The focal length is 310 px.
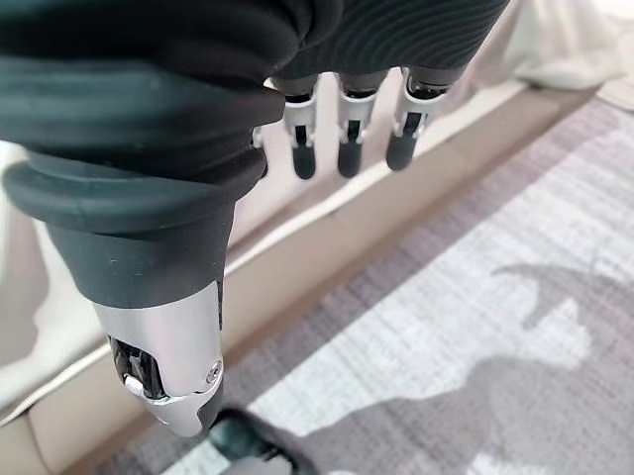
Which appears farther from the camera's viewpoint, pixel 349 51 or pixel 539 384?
pixel 539 384

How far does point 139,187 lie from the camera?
0.052 m

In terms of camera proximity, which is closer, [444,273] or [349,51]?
[349,51]

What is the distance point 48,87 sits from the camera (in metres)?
0.041

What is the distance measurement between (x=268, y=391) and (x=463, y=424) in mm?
292

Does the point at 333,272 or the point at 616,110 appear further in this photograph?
the point at 616,110

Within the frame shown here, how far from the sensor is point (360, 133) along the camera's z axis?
6.42 inches

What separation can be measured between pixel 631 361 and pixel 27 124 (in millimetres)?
733

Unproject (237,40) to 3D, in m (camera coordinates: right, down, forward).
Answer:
(-0.010, -0.032, 0.047)

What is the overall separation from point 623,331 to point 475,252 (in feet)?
0.827

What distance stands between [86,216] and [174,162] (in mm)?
17

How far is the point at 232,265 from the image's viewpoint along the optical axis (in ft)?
1.202

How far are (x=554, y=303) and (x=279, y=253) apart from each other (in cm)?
48.6

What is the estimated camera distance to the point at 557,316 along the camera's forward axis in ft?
1.714

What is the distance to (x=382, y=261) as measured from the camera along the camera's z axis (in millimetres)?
581

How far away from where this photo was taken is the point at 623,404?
45.7cm

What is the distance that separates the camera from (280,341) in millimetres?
519

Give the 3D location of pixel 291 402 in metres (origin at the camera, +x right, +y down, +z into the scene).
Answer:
(-0.016, 0.229, 0.478)

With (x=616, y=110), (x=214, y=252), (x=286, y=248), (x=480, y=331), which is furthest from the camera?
(x=616, y=110)

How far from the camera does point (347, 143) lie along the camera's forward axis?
6.66 inches

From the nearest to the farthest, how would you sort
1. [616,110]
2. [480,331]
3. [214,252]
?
[214,252], [480,331], [616,110]

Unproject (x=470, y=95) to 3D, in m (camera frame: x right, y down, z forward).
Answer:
(0.264, -0.247, 0.493)

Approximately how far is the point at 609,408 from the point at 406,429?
306 millimetres
